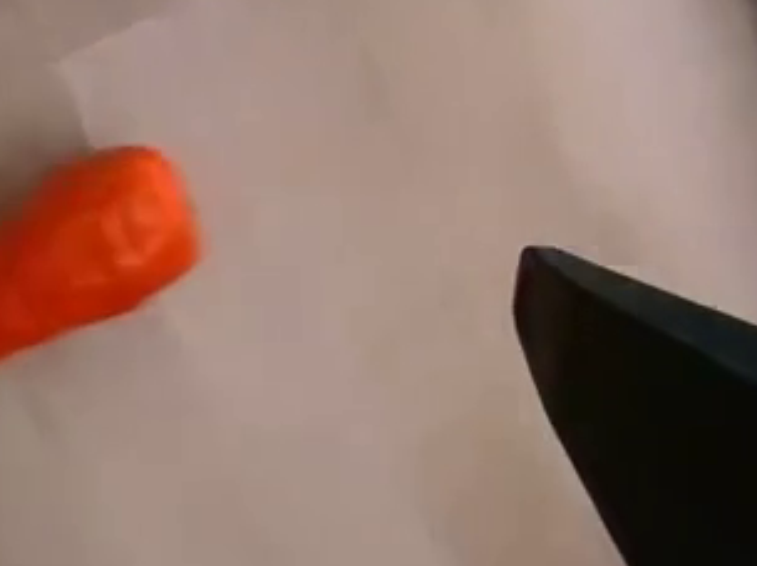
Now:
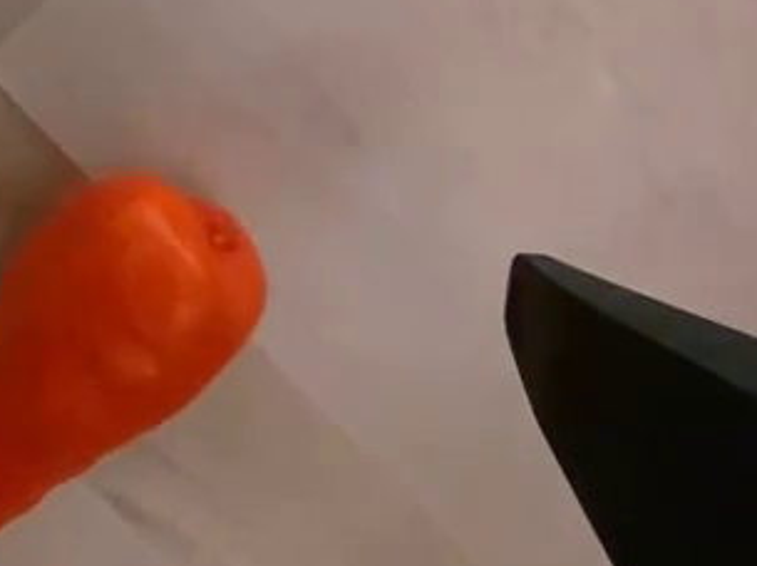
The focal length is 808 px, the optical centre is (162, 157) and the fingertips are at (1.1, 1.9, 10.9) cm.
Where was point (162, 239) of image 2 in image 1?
[157, 183]
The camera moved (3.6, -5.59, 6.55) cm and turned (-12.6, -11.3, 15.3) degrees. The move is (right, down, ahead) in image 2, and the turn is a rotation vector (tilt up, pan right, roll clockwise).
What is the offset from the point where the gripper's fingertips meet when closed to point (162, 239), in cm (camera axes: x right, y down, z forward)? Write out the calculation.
Match in image 1: (157, 183)
Lens distortion: small
Corrected for the turn = (157, 183) rotated by (12.6, 11.3, -15.3) degrees = (301, -18)
Disparity in y = -18 - 239 = -257 px
Pixels from centre = -18 - 157 = -175 px
Depth = (focal length * move down - pixels from centre * move ahead) / disparity = (808 * (-5.59) - (-175) * 6.55) / (-257) = (-4516.72 - (-1146.25)) / (-257) = -3370.47 / (-257) = 13.1 cm
Right of the camera = (x - centre x) * depth / focal length = (162 - 162) * 13.1 / 808 = 0.0 cm
Down from the camera = (y - centre y) * depth / focal length = (239 - 157) * 13.1 / 808 = 1.3 cm
Offset = (right, down, depth) - fingertips = (0.0, 1.3, 13.1) - (1.1, 1.9, 10.9) = (-1.1, -0.6, 2.2) cm
Between the fingers? no
